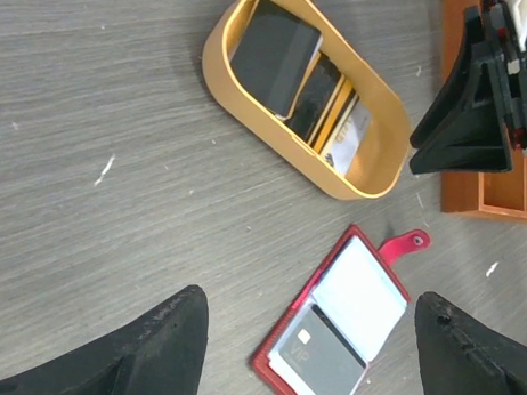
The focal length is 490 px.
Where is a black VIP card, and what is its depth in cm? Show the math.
Position in the image: (318, 353)
Edges: (303, 379), (346, 340)
Apparent size = √((346 − 303)² + (379 − 340)²) = 58 px
True size ≈ 5.1 cm
Distance = focal length × true size ÷ apparent size = 490 × 5.1 ÷ 58 = 43.1 cm
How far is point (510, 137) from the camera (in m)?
0.36
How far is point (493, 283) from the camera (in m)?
0.59
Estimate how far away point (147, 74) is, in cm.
34.0
